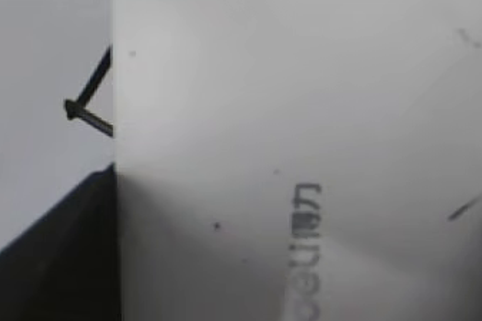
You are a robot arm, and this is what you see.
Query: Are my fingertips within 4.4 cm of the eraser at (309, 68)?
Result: Yep.
